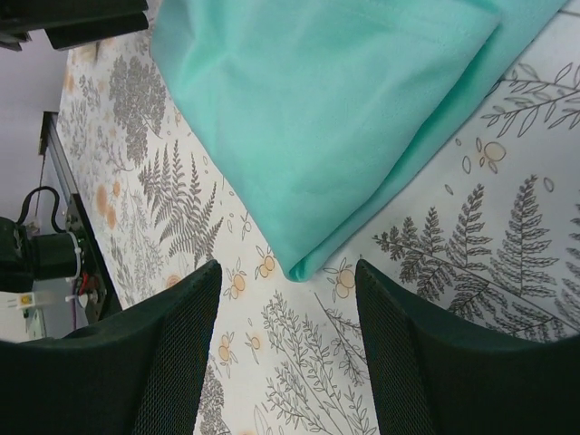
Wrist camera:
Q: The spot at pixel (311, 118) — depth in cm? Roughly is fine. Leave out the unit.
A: 17
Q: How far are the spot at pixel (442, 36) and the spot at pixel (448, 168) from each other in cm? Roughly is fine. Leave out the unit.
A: 5
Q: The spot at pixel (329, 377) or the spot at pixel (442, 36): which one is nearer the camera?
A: spot at pixel (442, 36)
